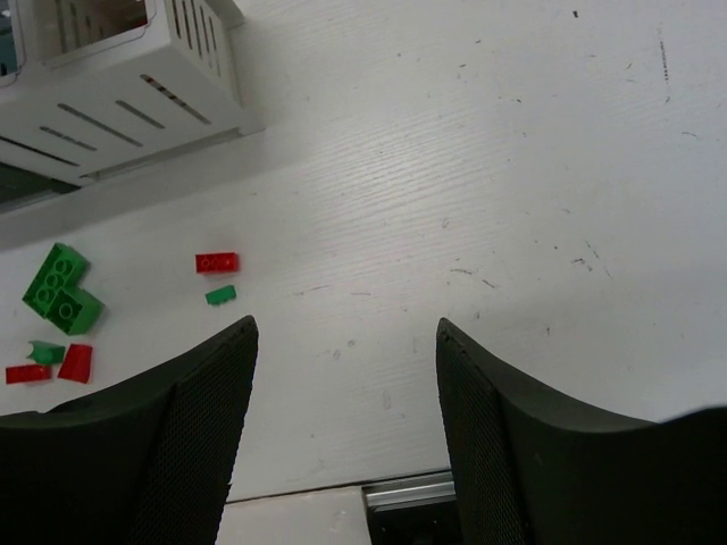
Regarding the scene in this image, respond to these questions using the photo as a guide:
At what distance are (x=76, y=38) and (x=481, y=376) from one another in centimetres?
35.4

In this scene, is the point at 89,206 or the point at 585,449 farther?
the point at 89,206

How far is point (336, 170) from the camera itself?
36.4 centimetres

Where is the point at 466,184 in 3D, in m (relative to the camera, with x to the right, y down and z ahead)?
(0.079, -0.073, 0.343)

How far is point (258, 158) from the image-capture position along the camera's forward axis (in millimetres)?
378

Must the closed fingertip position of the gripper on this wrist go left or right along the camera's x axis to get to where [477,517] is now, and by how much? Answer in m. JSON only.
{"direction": "right", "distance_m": 0.031}

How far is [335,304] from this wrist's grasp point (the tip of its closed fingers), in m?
0.21

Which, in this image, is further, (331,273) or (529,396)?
(331,273)

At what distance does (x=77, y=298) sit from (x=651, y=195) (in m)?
0.47

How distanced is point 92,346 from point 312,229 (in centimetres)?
23.3

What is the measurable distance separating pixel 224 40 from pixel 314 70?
3.08 inches

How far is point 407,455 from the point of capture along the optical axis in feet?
1.13

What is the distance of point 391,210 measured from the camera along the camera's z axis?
1.162ft

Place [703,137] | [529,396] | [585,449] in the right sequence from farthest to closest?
[703,137], [529,396], [585,449]

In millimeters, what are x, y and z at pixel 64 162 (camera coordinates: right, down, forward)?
(-246, -95, 361)

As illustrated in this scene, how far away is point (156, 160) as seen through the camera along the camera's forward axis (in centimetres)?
39.5

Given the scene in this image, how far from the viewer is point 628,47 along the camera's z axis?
0.32 meters

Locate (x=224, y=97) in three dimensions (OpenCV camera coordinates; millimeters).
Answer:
(-100, -130, 316)

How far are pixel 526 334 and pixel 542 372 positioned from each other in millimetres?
30

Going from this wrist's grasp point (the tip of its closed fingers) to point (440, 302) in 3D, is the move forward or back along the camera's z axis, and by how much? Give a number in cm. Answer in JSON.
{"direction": "forward", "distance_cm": 19.4}

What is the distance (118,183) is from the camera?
1.327ft

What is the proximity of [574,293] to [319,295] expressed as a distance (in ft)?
0.64

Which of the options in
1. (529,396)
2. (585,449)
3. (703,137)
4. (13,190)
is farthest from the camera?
(13,190)

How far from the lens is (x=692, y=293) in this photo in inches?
12.18

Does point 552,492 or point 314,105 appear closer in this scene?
point 552,492

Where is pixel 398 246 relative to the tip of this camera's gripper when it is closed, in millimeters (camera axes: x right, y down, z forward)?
(33, -42, 202)

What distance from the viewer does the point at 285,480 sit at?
1.187ft
